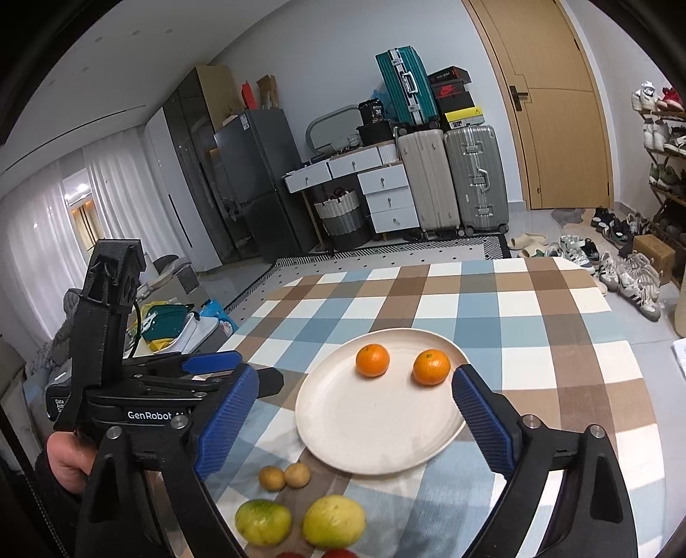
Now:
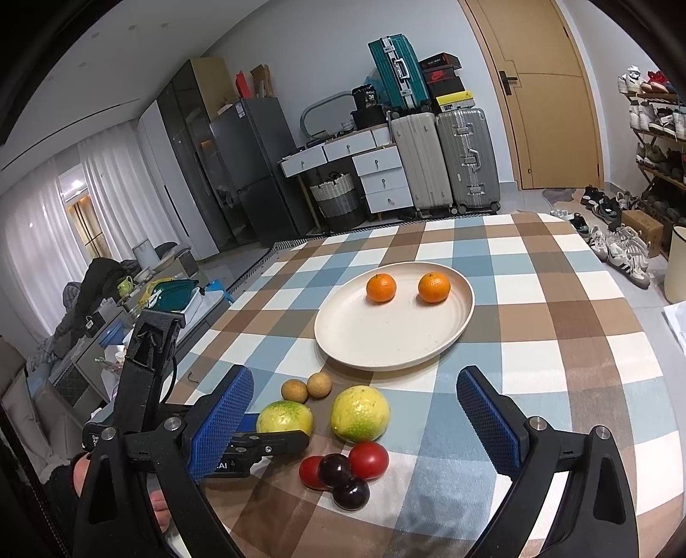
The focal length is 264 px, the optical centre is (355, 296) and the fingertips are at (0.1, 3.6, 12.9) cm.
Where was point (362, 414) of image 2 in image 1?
[333, 532]
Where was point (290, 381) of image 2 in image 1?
[267, 468]
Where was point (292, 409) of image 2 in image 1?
[269, 514]
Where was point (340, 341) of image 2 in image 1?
[320, 430]
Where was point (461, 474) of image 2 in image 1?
out of view
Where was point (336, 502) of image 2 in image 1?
out of view
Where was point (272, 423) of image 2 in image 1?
[248, 524]
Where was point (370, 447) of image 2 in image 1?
[340, 552]
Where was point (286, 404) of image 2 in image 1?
[262, 506]
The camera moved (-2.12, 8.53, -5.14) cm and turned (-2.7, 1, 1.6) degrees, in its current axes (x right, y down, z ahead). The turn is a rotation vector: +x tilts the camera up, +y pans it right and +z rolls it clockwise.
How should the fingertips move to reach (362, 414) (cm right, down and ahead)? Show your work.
In image 1: (333, 532)
Lens distortion: too large to triangulate
Depth by eye ~ 21.1 cm
Right of the camera ~ 0.7 cm
Down from the camera ~ 10.1 cm
From the fingertips = (right, down, depth) - fingertips = (0.7, 10.1, 21.1) - (0.1, 3.6, 12.9) = (0.6, 6.5, 8.2) cm
If I closed now, would that point be between the fingertips? no
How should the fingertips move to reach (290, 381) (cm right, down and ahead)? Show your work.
In image 1: (267, 468)
Lens distortion: too large to triangulate
Depth by eye ~ 29.8 cm
Right of the camera ~ -7.8 cm
Down from the camera ~ 10.1 cm
From the fingertips = (right, down, depth) - fingertips = (-7.8, 10.1, 29.8) - (0.1, 3.6, 12.9) = (-7.9, 6.5, 16.9) cm
If I closed now, would that point be between the fingertips? no
